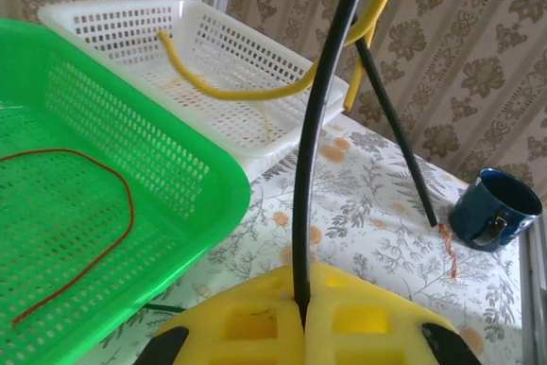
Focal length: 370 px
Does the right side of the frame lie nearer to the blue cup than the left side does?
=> yes
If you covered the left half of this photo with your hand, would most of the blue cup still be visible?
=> yes
